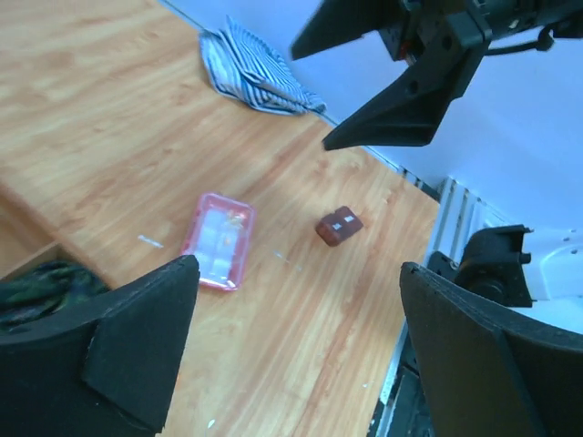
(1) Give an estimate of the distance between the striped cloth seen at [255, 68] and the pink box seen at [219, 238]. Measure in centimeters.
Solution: About 31cm apart.
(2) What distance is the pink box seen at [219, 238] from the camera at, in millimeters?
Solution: The camera is 402mm from the pink box seen at [219, 238].
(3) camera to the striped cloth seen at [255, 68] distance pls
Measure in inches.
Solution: It's about 22in away.
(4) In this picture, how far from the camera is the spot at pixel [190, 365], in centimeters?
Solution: About 32cm from the camera.
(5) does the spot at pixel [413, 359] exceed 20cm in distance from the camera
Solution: yes
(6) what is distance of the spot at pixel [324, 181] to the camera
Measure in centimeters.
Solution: 54cm or so.
